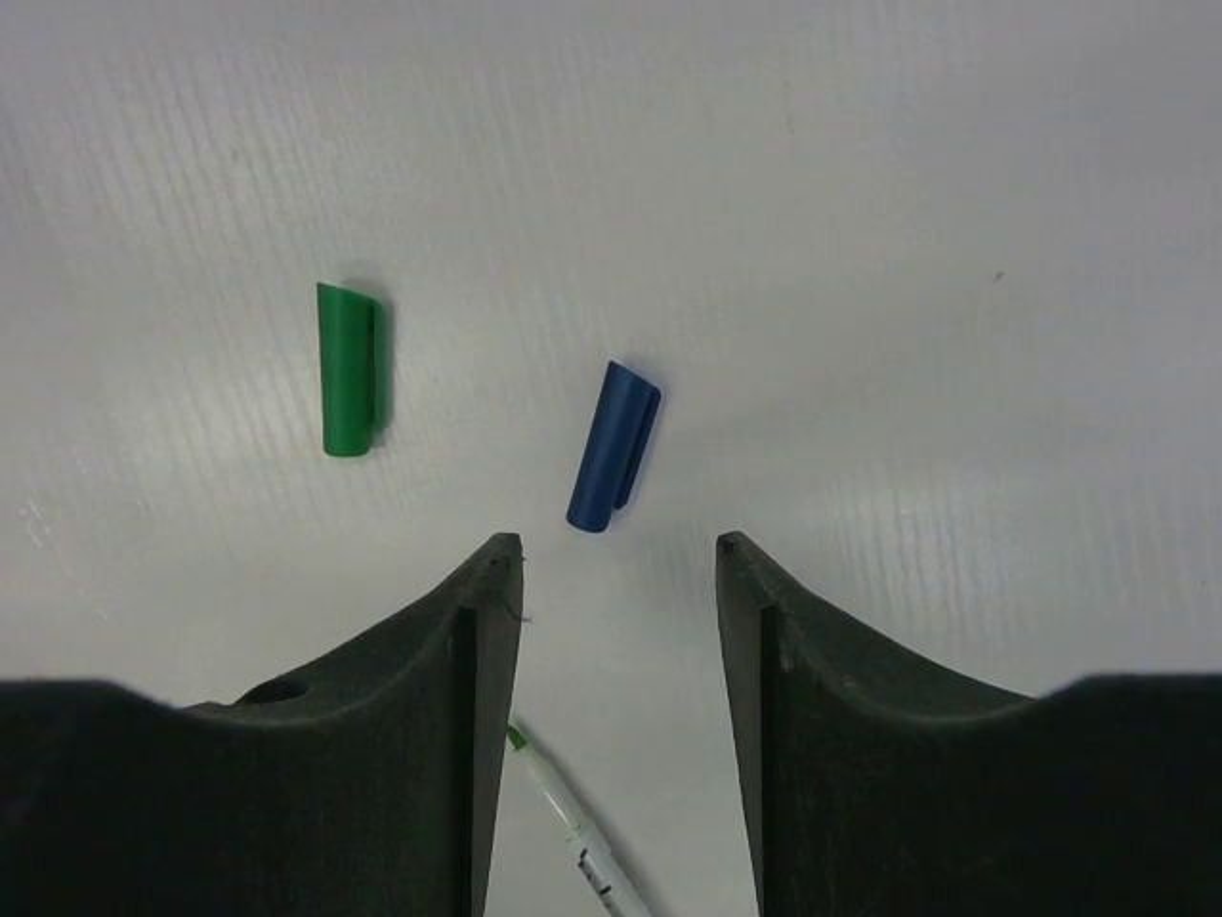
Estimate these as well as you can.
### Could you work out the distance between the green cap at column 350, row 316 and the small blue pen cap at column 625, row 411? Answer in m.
0.069

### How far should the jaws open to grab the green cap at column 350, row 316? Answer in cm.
1.5

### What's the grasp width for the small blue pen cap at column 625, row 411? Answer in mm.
14

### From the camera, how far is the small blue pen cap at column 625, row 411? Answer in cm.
17.8

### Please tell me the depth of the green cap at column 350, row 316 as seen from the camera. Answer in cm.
17.7

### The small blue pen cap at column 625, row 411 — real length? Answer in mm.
41

